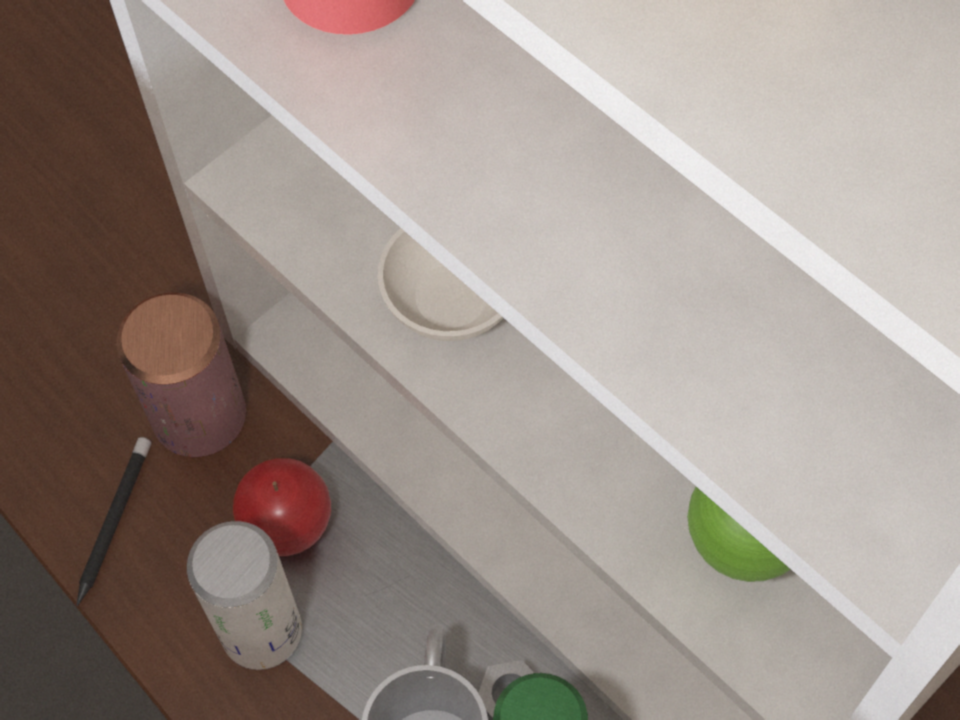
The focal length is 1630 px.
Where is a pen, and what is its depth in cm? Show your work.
Pixel: (113, 517)
Edges: (77, 605), (145, 438)
Size in pixels = √((145 − 77)² + (605 − 438)²) = 180 px
Actual size ≈ 12.3 cm
Distance from the camera = focal length × actual size / size in pixels = 1630 × 12.3 / 180 = 111.4 cm
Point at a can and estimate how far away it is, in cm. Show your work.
Pixel: (182, 373)
Edges: (135, 390), (230, 359)
Size in pixels = √((230 − 135)² + (390 − 359)²) = 100 px
Actual size ≈ 6.4 cm
Distance from the camera = focal length × actual size / size in pixels = 1630 × 6.4 / 100 = 104.3 cm
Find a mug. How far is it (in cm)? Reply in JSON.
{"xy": [426, 690], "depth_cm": 99.6}
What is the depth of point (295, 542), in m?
1.054
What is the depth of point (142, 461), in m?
1.117
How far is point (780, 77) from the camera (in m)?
0.512
